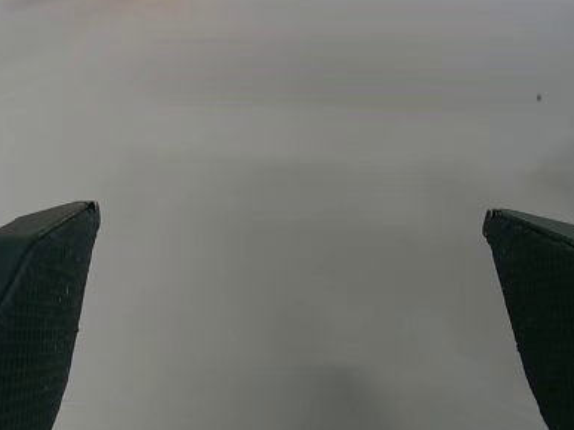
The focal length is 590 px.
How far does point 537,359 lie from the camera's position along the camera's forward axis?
86 millimetres

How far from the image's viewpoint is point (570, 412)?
0.078 m

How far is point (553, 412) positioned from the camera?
0.081 m

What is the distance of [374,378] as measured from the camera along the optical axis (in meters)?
0.123

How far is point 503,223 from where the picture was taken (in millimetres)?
97

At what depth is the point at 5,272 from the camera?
0.067 m

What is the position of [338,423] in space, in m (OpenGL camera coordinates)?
(0.010, -0.041, -0.119)

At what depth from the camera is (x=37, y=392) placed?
72 millimetres

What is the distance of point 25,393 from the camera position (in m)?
0.069

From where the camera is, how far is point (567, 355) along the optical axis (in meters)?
0.079

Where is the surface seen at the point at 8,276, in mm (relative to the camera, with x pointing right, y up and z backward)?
(-32, -7, -66)

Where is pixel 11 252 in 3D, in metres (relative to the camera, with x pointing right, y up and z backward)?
(-0.034, -0.005, -0.070)
